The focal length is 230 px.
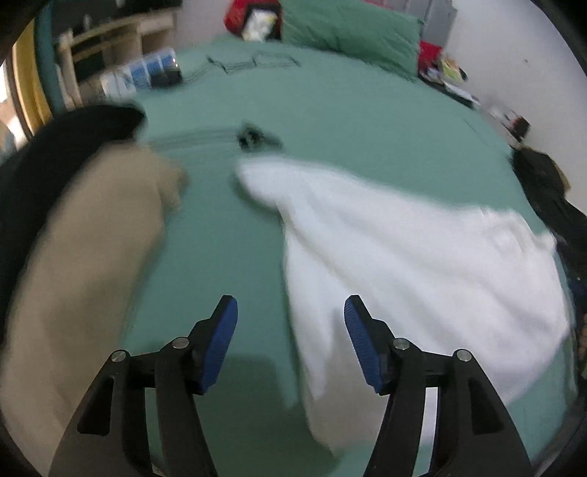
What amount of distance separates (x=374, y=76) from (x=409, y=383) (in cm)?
78.9

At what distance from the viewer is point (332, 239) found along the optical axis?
0.548ft

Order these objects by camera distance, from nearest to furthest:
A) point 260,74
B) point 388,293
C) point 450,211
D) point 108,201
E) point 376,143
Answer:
point 108,201 → point 388,293 → point 450,211 → point 376,143 → point 260,74

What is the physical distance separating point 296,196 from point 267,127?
139 millimetres

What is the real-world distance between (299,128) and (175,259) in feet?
0.732

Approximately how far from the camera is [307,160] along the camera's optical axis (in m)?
0.234

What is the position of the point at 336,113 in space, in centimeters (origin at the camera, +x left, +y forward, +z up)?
(-7.4, 31.6, 20.0)

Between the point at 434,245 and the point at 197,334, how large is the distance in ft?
0.654

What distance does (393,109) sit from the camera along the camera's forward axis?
1.260 feet

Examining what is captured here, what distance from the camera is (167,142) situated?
8.98 inches

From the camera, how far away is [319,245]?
0.532ft

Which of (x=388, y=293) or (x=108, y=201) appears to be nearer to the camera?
(x=108, y=201)

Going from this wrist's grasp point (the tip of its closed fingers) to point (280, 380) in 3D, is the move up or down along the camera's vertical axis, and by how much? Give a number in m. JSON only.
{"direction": "down", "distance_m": 0.052}

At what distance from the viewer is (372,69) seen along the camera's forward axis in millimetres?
627

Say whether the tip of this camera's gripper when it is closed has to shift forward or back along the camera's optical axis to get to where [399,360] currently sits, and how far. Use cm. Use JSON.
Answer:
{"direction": "back", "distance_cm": 6.6}

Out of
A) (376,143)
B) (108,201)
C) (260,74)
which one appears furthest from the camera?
(260,74)

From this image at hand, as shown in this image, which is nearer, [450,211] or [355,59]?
[450,211]

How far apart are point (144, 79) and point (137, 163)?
0.368m

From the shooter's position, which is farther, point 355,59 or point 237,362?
point 355,59

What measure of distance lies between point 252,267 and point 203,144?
0.164m

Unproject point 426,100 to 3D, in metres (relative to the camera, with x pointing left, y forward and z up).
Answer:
(-0.441, 0.528, 0.449)

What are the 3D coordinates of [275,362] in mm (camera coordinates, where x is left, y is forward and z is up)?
(9, 125, -77)

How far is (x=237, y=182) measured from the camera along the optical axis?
0.203 m

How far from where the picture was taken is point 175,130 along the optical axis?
0.244 meters

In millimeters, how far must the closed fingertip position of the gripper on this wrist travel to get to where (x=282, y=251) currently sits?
47

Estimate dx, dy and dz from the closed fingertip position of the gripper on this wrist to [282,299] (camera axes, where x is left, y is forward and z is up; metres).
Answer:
(0.005, 0.019, -0.006)

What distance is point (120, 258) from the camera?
0.117 metres
